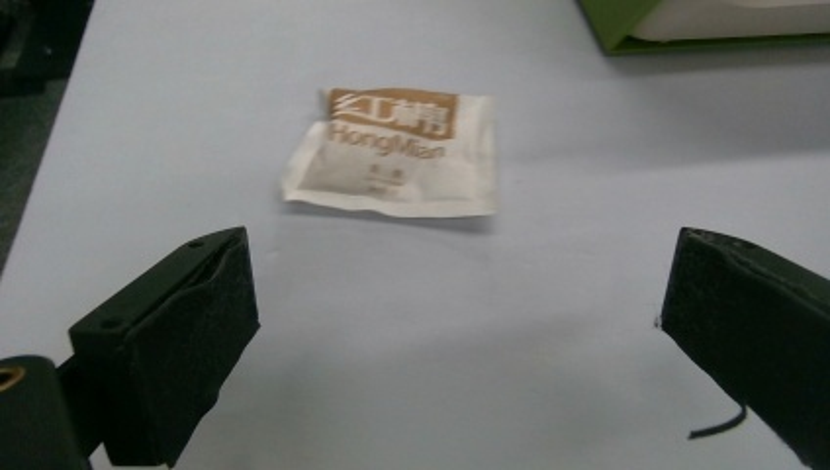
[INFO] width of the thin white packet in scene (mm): 43
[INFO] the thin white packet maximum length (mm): 65
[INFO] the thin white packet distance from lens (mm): 136
